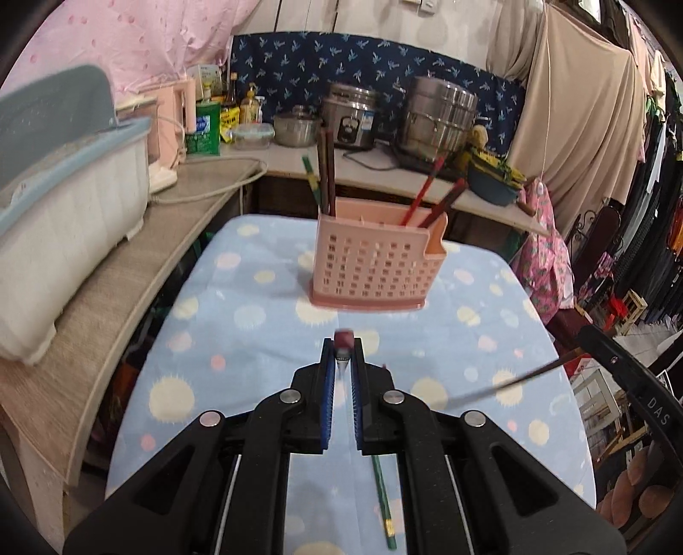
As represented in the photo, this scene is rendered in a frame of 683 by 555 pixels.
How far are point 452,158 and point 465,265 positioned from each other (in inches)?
22.16

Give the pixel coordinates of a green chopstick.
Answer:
(383, 503)

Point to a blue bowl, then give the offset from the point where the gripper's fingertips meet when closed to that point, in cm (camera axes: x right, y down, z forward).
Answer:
[490, 182], offset (52.4, -37.0, 64.9)

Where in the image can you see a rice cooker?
(349,115)

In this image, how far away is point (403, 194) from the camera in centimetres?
72.1

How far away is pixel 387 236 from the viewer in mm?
310

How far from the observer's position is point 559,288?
861 millimetres

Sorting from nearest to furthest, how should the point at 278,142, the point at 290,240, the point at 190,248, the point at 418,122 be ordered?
1. the point at 190,248
2. the point at 290,240
3. the point at 418,122
4. the point at 278,142

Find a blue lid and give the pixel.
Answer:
(57,117)

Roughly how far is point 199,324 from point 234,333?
5.5 centimetres

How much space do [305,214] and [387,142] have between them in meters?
0.63

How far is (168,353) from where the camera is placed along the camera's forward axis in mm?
277

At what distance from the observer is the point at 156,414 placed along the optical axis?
0.704 feet

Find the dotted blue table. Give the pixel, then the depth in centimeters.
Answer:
(238, 324), 33.5 centimeters

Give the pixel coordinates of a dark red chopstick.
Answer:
(343,341)

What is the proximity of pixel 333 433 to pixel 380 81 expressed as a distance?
127.5cm

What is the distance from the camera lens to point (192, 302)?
1.132 feet

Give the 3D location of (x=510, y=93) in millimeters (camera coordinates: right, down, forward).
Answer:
(828, -905, 857)

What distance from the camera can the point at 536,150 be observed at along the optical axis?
36.26 inches

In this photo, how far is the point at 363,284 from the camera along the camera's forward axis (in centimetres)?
36.4

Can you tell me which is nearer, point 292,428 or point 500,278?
point 292,428

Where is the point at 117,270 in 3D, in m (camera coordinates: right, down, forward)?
(-0.329, -0.010, 0.279)

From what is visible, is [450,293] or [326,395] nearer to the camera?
[326,395]
